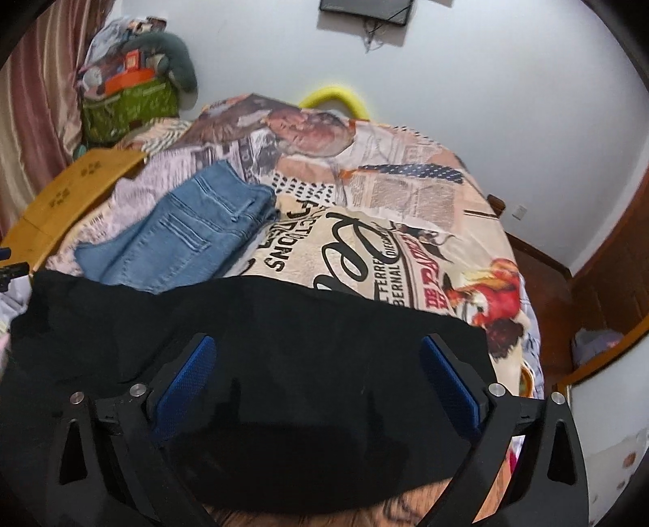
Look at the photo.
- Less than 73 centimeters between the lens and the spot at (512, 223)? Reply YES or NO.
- NO
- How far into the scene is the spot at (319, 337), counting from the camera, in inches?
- Approximately 7.4 inches.
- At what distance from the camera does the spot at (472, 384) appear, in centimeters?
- 6.6 centimeters, roughly.
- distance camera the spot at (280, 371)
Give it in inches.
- I'd estimate 6.5 inches.
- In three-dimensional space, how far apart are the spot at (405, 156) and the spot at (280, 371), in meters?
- Around 0.439 meters.
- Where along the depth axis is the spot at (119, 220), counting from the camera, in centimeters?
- Around 33.6 centimeters.
